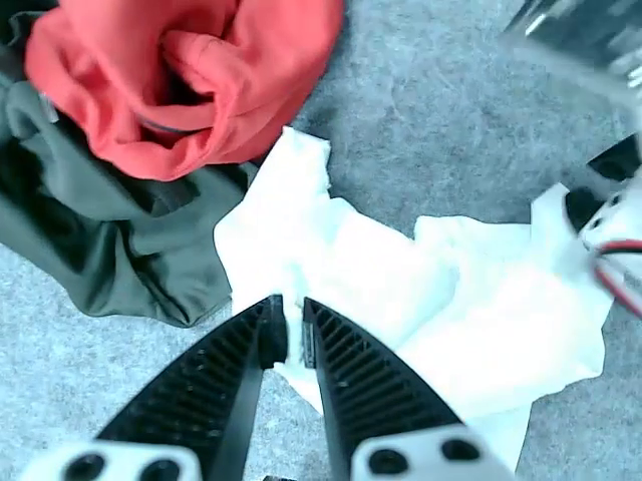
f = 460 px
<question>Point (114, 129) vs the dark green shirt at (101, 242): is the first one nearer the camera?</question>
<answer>Yes.</answer>
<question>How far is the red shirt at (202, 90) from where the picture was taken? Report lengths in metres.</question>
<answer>0.182 m.</answer>
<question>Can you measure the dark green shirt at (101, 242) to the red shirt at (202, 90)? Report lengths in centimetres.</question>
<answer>11.6 cm.</answer>
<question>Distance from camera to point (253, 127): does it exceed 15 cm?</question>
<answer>Yes.</answer>
